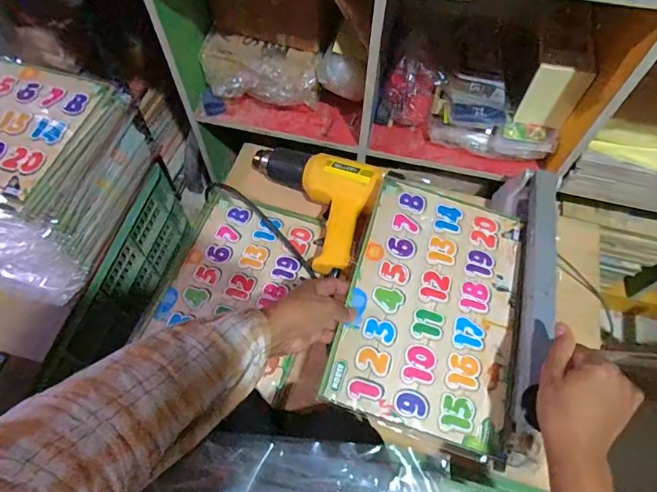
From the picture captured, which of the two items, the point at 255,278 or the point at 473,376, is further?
the point at 255,278

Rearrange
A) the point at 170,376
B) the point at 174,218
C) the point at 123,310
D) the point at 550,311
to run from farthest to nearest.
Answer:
1. the point at 174,218
2. the point at 123,310
3. the point at 550,311
4. the point at 170,376

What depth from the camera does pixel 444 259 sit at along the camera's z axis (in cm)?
55.2

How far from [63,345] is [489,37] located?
778mm

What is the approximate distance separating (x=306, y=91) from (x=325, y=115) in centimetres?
6.2

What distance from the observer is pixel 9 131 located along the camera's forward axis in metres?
0.561

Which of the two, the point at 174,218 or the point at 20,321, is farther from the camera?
the point at 174,218

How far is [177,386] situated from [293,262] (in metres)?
0.328

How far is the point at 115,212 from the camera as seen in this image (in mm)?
665

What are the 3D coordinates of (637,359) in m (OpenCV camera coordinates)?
(0.555, 0.204, 0.779)

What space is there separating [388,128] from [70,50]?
0.640 meters

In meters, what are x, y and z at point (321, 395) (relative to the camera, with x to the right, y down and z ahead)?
(-0.008, 0.160, 0.464)

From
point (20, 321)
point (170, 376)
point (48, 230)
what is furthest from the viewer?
point (20, 321)

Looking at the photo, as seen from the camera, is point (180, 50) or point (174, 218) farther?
point (174, 218)

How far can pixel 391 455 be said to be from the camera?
35.5 centimetres

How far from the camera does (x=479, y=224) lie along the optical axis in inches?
22.93

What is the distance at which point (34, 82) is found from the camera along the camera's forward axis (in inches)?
23.63

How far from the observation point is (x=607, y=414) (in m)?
0.377

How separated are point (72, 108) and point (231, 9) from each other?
27.5 centimetres

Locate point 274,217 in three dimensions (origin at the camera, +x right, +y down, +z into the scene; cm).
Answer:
(-8.5, -4.4, 67.9)

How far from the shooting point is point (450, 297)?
52.9 cm

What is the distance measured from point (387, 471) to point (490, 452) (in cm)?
17.0

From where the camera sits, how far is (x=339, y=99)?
73.2 centimetres
